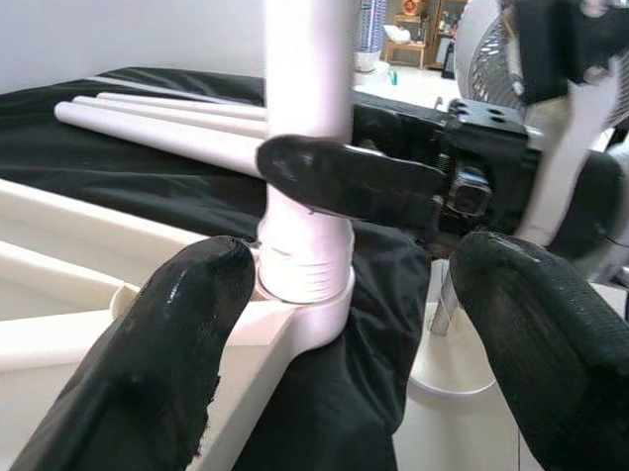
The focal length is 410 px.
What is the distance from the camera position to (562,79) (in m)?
0.13

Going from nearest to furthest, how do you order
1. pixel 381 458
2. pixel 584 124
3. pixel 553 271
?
pixel 553 271 < pixel 584 124 < pixel 381 458

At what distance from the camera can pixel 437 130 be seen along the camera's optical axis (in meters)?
0.15

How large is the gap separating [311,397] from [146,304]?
147 mm

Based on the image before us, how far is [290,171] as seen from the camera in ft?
0.47

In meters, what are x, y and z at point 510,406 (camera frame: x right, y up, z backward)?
(0.037, -0.032, -0.075)

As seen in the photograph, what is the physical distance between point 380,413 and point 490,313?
0.13 meters

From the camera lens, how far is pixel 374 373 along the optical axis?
0.21 m

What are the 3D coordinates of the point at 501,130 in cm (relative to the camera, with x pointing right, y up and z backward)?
(6.3, 3.6, -13.5)

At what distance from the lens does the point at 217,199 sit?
13.83 inches

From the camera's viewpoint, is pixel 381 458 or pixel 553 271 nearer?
pixel 553 271

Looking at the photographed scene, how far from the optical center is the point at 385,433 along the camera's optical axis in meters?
0.18

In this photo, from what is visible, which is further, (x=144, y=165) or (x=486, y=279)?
(x=144, y=165)

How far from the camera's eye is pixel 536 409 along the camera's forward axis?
2.68 inches

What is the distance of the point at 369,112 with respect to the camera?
0.16 meters

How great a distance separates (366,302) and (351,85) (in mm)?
146

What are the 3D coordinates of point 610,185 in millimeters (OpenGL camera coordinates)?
(105, 18, -140)

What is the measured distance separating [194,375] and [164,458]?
0.01 meters

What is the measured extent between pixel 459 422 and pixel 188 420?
97.1cm

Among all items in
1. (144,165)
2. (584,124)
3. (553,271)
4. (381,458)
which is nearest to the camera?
(553,271)

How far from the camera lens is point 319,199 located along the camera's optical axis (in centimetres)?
14.2

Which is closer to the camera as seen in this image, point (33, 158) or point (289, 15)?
point (289, 15)

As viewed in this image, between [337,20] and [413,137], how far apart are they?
53mm
